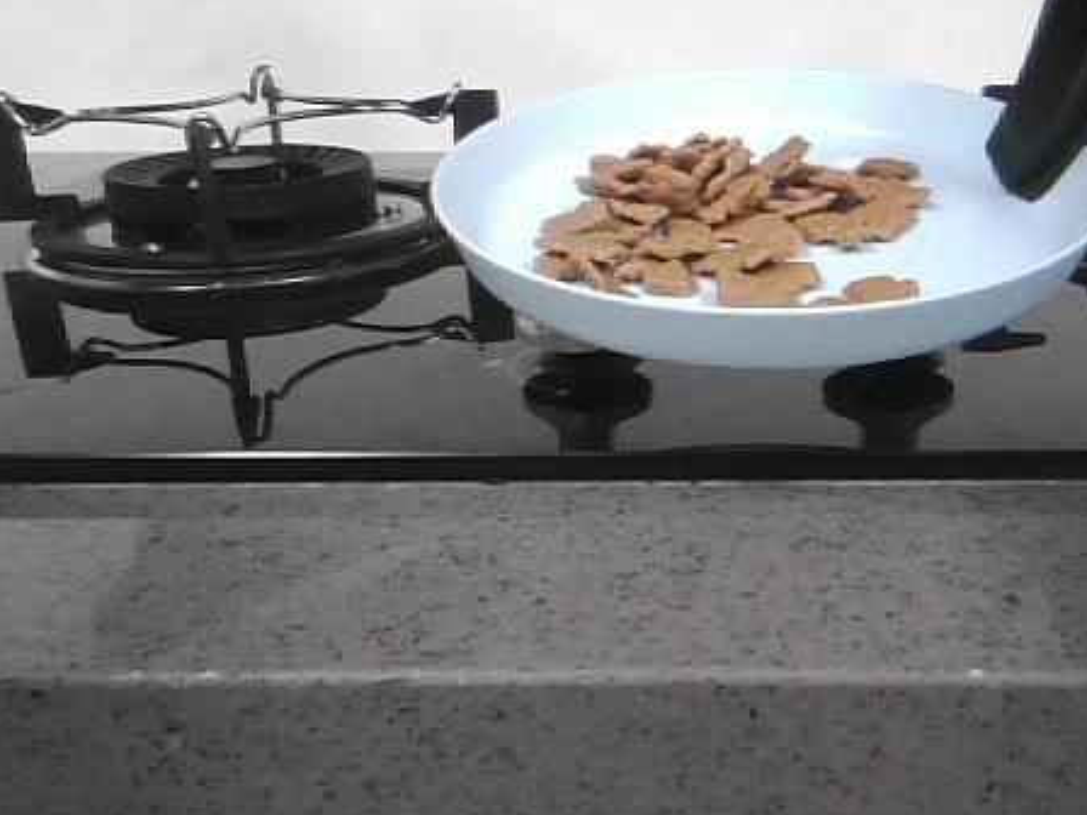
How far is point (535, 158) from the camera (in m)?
0.378
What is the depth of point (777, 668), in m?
0.233
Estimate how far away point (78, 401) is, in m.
0.861
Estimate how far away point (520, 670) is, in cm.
23.4
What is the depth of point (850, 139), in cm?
40.1
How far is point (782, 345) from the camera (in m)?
0.261
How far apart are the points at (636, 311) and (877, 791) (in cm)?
11.3
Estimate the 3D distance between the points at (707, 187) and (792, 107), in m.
0.090
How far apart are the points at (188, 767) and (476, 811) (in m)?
0.059
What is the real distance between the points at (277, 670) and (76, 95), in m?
0.702
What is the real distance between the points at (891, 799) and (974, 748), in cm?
2.0
